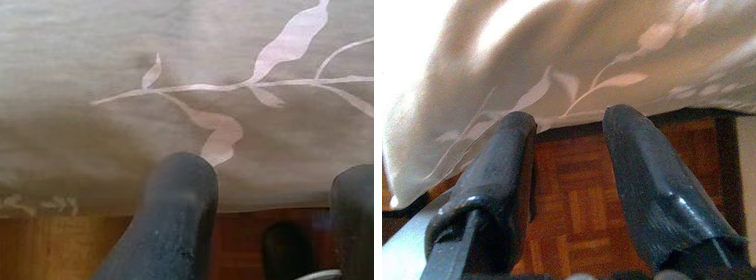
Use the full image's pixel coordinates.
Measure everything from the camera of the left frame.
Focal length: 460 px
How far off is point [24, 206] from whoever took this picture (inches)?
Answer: 13.1
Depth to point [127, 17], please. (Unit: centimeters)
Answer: 26.6
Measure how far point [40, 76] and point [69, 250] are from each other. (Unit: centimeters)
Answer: 53.0
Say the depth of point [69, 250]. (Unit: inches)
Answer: 29.4
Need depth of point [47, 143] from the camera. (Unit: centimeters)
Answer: 28.6
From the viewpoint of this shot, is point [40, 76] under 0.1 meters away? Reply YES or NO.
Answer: NO
